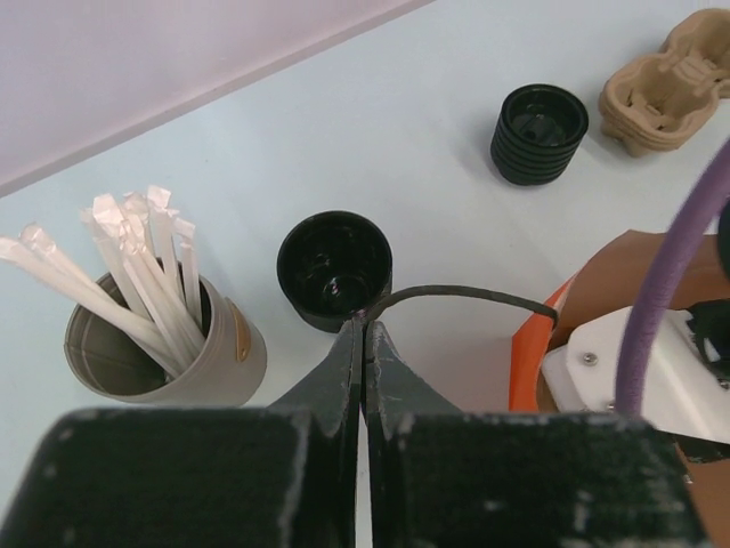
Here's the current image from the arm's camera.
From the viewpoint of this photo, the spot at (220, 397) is 386 millimetres away.
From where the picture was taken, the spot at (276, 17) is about 562 millimetres away.
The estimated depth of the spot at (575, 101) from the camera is 469 millimetres.
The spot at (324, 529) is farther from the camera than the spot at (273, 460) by 24 millimetres.
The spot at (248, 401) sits 443 millimetres from the camera.
